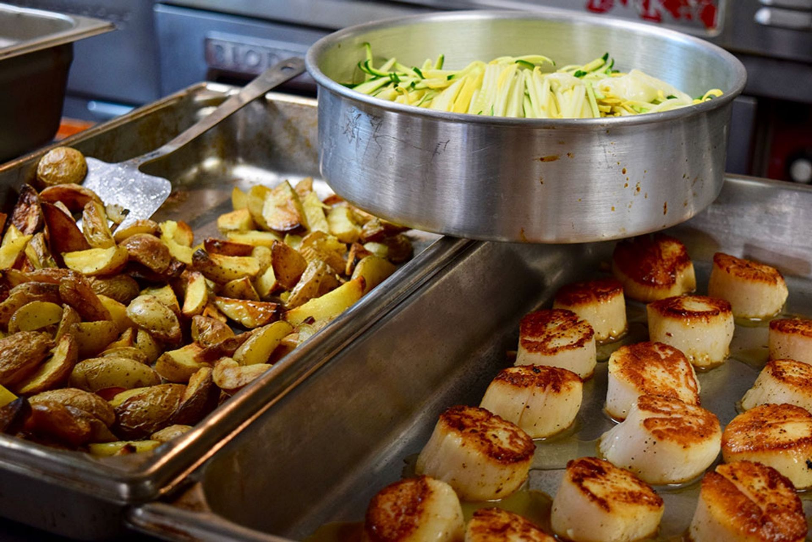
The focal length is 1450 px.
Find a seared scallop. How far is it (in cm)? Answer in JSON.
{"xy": [477, 453], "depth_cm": 72.2}
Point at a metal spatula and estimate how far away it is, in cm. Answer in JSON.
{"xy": [158, 188], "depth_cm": 98.0}
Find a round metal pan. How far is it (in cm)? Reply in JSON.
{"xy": [525, 150], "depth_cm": 80.3}
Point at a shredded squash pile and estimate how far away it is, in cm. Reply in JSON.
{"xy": [525, 89], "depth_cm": 91.9}
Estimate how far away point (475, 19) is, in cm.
99.6
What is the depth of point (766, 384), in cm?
80.2
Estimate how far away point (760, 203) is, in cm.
97.4
